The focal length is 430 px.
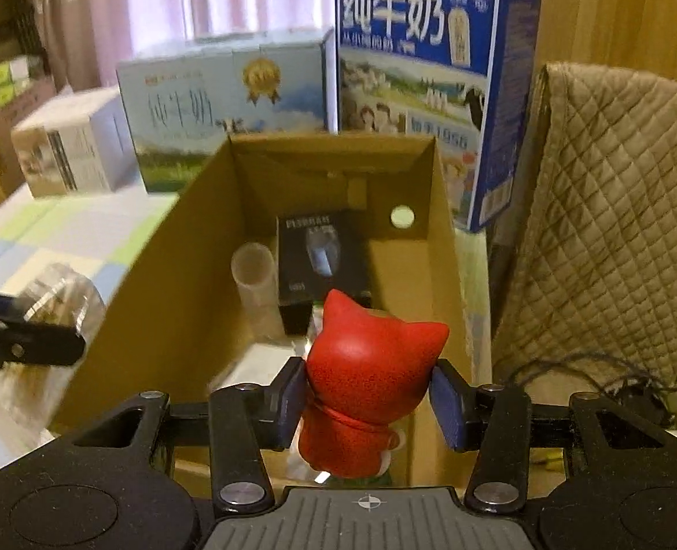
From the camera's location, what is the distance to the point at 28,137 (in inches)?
20.95

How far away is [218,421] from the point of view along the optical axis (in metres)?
0.083

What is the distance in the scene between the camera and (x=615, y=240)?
52.5 cm

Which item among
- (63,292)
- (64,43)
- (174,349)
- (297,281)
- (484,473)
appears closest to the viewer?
(484,473)

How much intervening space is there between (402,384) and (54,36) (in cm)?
213.8

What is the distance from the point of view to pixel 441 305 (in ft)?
1.070

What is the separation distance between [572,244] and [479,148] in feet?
0.759

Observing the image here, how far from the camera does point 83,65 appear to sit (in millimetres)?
1465

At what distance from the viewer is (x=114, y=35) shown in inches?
53.78

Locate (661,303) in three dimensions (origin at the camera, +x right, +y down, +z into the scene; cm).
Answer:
(52.3, 5.1, 56.1)

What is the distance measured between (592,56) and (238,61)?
447 millimetres

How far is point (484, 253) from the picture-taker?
0.464 m

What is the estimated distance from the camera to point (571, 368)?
27.06 inches

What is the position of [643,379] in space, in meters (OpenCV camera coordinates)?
(0.561, 0.199, 0.642)

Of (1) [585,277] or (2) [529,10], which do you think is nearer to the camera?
(2) [529,10]

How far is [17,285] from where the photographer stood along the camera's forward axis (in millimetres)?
455

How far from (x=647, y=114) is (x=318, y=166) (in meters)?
0.426

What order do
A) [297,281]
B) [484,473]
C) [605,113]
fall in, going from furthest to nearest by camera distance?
[605,113] → [297,281] → [484,473]

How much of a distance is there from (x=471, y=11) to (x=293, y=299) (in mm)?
313

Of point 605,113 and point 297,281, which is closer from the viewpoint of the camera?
point 297,281

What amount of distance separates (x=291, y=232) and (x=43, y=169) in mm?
479

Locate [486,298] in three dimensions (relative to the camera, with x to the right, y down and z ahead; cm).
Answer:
(14.7, 2.4, 41.3)
